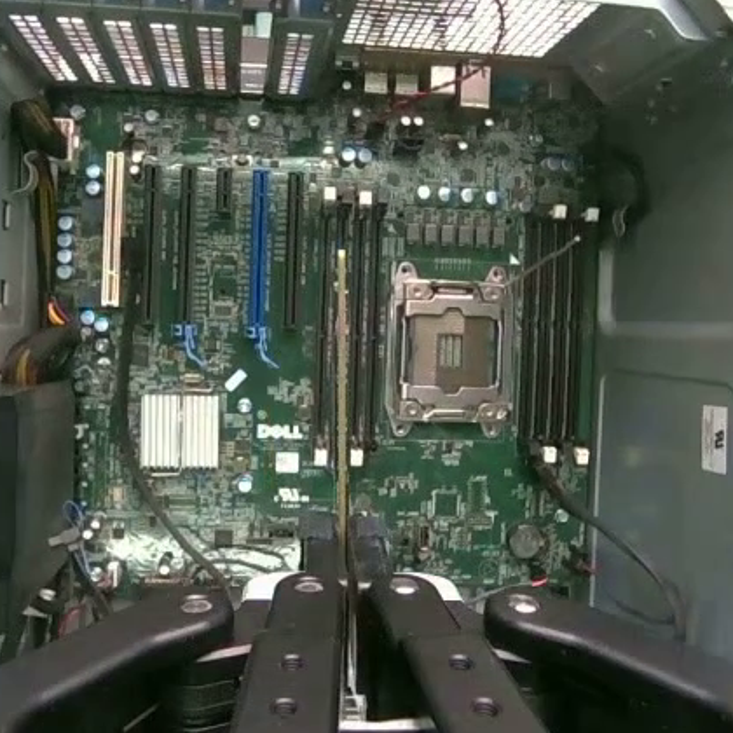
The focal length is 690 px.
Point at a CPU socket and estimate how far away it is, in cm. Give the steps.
Pixel: (451, 339)
Endpoints: (446, 423), (452, 281)
Size in pixels = sqrt((452 - 446)**2 + (423 - 281)**2) = 142 px
Physical size ~ 8.4 cm
Distance from the camera = focal length * physical size / size in pixels = 690 * 8.4 / 142 = 40.8 cm
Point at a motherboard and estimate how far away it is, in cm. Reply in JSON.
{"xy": [362, 269], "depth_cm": 40.5}
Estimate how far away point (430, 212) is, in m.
0.410
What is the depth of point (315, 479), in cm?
40.6
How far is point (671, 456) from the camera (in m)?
0.347
